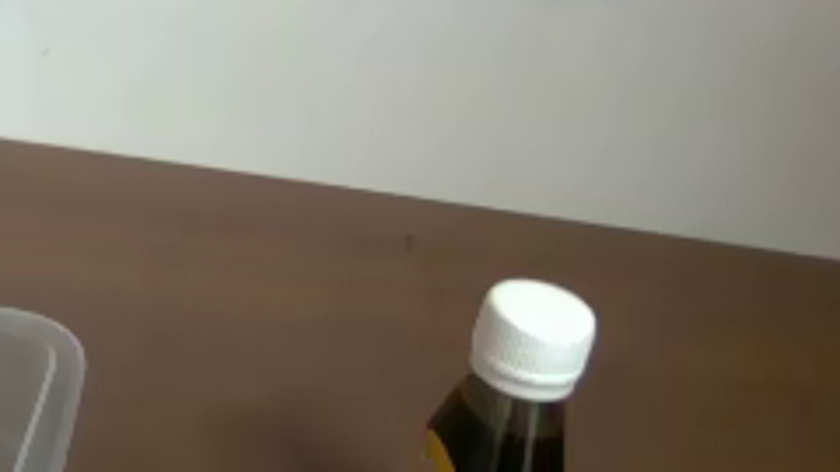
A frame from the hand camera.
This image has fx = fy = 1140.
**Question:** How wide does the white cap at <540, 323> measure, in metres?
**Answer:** 0.029 metres

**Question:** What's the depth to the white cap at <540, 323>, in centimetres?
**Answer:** 29.4 centimetres

